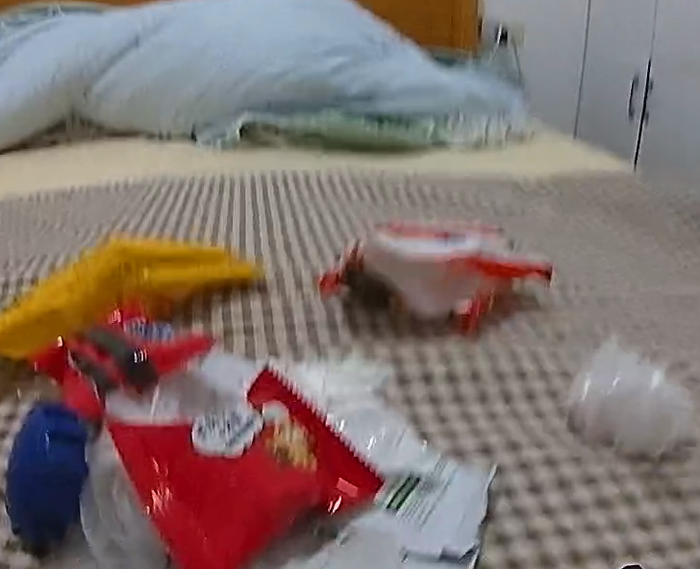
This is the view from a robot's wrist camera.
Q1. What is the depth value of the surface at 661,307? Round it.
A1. about 16 inches

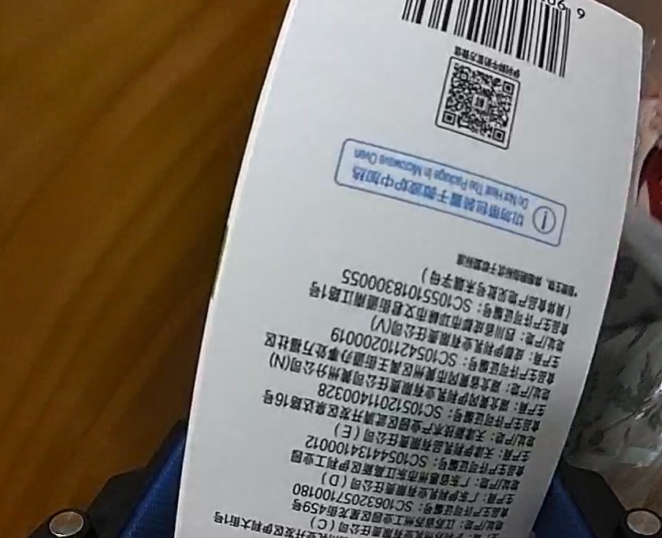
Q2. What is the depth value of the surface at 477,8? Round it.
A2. about 3 inches

